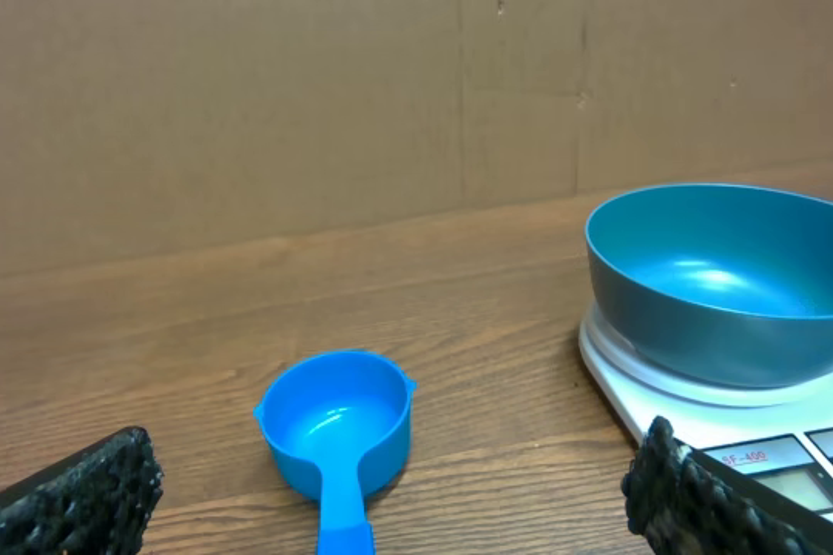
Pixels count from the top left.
From the lens, the blue scoop @ <333, 409> is about 330mm away.
Measured from the camera, the blue bowl @ <742, 270> is 358mm away.
The side-to-side move that centers the gripper on the scale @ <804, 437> is 215mm right.
Relative to the gripper, the blue bowl @ <742, 270> is on the right.
From the look of it, the scale is 266mm from the camera.
Horizontally, the blue scoop @ <333, 409> is offset from the gripper to the left.
